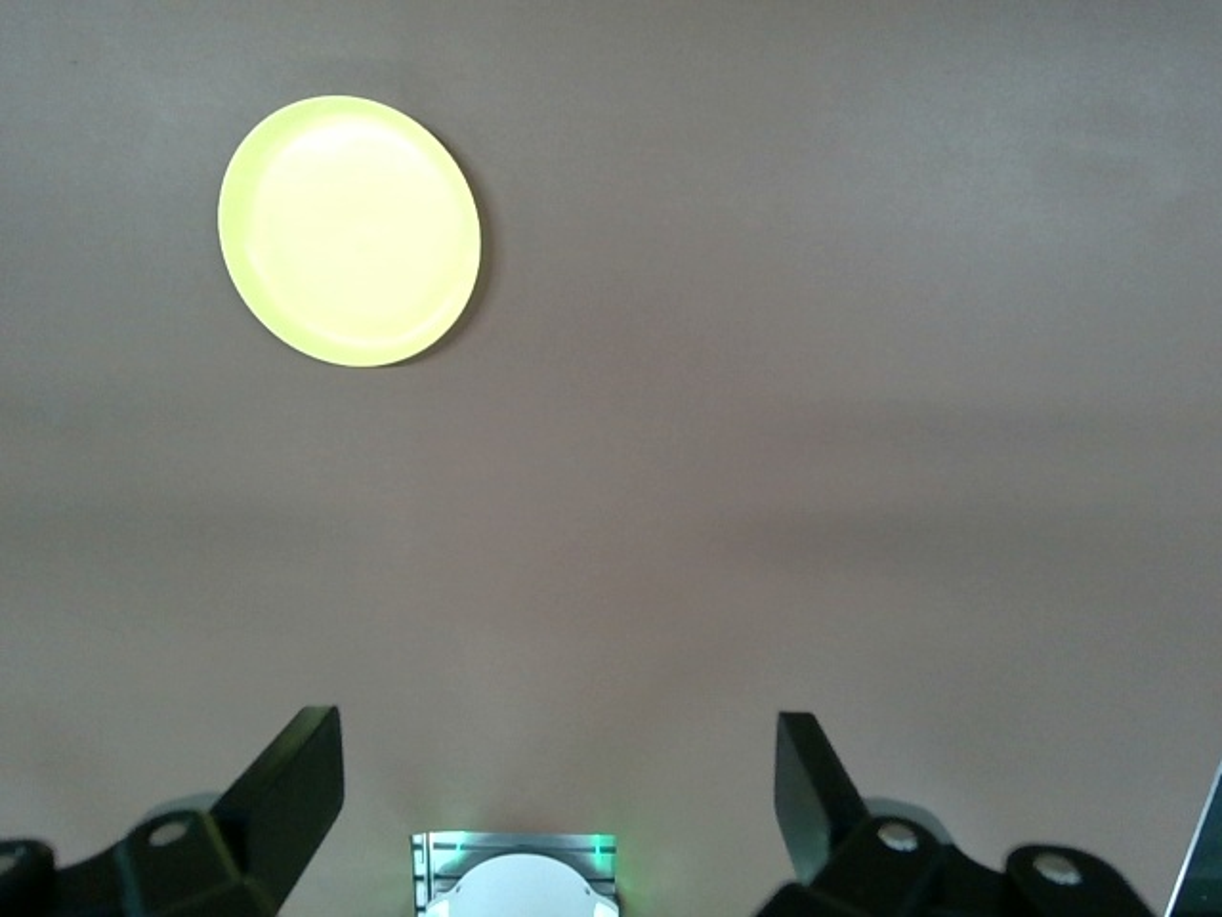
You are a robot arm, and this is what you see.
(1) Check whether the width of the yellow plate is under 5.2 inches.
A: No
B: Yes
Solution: A
